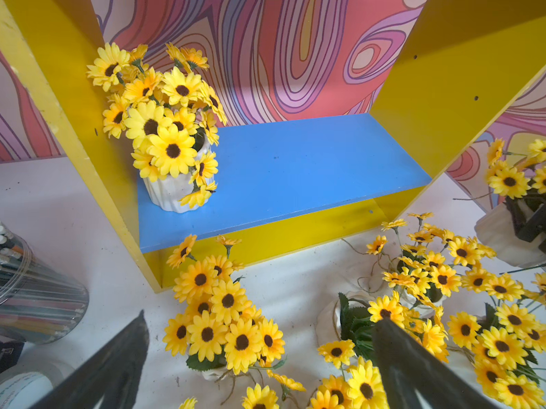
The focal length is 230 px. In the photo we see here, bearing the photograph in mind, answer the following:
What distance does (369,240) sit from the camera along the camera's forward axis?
50.8 cm

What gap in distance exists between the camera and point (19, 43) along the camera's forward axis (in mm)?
102

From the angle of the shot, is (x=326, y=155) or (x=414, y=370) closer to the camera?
(x=414, y=370)

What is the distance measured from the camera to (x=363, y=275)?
45.7cm

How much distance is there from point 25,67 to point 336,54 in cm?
66.6

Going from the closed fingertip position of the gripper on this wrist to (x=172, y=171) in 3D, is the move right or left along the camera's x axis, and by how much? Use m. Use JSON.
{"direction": "left", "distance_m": 0.079}

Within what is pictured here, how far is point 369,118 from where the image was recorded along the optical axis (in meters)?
0.534

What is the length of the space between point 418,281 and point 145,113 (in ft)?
1.231

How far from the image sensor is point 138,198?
0.298 m

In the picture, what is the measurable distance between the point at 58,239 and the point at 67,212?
0.058 meters

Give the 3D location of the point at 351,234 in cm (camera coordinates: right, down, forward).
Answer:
(16.7, 6.0, 50.5)

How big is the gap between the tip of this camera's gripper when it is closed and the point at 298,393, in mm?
317

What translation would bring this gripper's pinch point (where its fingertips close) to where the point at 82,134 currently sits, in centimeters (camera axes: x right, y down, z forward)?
(-12.8, -9.6, 5.6)

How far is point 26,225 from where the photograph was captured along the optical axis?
1.271ft

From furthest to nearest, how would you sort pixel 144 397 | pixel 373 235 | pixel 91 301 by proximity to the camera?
pixel 373 235
pixel 91 301
pixel 144 397

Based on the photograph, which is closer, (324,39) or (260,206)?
(260,206)

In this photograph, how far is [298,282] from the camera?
428 mm

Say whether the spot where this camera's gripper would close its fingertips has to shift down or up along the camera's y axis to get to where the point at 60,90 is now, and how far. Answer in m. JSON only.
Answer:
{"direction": "up", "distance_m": 0.114}

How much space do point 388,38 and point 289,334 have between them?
740 mm

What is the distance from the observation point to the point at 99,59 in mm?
183

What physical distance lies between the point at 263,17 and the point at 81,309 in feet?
1.995

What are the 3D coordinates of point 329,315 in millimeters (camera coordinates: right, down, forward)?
(84, 156, 354)

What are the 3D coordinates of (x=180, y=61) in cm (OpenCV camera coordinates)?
(-10.2, -14.8, 24.3)

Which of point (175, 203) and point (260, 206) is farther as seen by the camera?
point (260, 206)

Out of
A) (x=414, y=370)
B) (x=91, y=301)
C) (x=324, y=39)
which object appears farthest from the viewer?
(x=324, y=39)

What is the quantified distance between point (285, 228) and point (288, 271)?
0.270 ft

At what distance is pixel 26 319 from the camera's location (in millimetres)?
249
